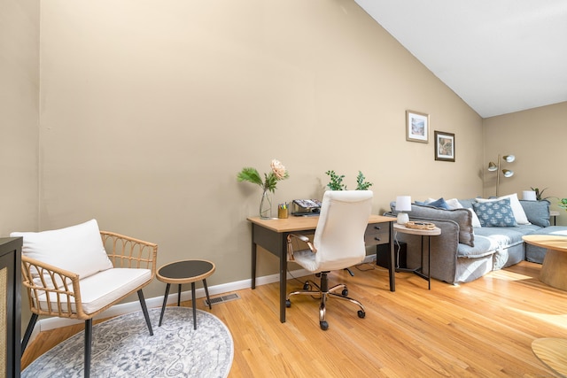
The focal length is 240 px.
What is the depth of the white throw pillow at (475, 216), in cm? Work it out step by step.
Endpoints: (471, 207), (477, 228)
True size ≈ 31.6 cm
Size in pixels = sqrt((477 - 471)^2 + (228 - 207)^2) = 22 px
Distance from the camera = focal length * true size / size in pixels = 240 * 31.6 / 22 = 344.7 cm
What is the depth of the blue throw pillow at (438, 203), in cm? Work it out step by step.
Endpoints: (425, 203), (449, 205)
True size ≈ 31.1 cm
Size in pixels = sqrt((449 - 425)^2 + (205 - 203)^2) = 24 px
Distance from the camera = focal length * true size / size in pixels = 240 * 31.1 / 24 = 311.0 cm
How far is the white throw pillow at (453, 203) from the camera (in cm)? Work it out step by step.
Endpoints: (445, 200), (463, 207)
True size ≈ 29.0 cm
Size in pixels = sqrt((463 - 445)^2 + (207 - 200)^2) = 19 px
Distance from the camera = focal length * true size / size in pixels = 240 * 29.0 / 19 = 366.3 cm
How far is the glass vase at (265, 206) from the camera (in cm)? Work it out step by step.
Endpoints: (266, 190), (265, 218)
True size ≈ 32.1 cm
Size in pixels = sqrt((266 - 265)^2 + (218 - 190)^2) = 28 px
Distance from the camera = focal length * true size / size in pixels = 240 * 32.1 / 28 = 275.1 cm
